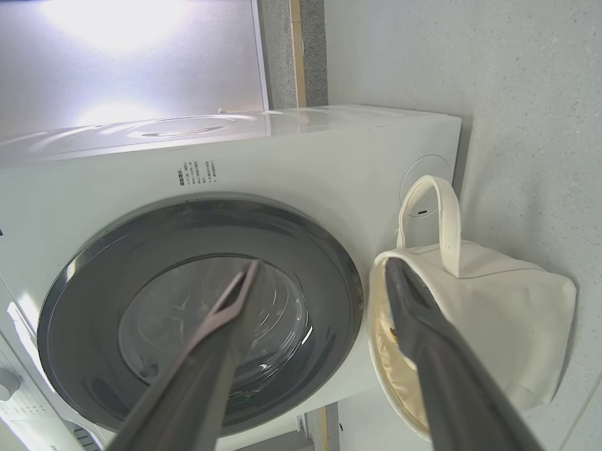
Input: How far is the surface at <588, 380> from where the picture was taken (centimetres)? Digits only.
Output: 37.5
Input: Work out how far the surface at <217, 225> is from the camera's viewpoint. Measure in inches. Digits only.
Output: 15.9
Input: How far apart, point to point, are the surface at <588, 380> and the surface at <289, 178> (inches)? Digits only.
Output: 19.4
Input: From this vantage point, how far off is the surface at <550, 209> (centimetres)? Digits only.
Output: 39.9
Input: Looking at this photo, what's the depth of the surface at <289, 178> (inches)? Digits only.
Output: 17.4
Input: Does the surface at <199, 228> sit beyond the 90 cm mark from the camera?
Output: no
